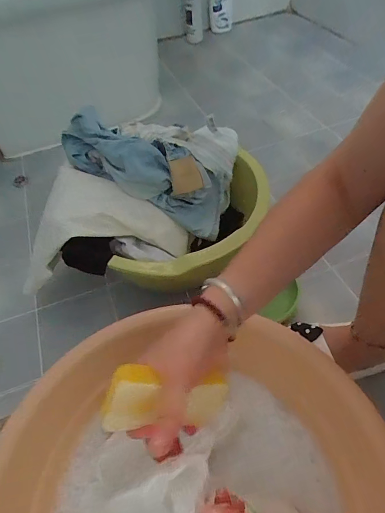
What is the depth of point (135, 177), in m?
0.57
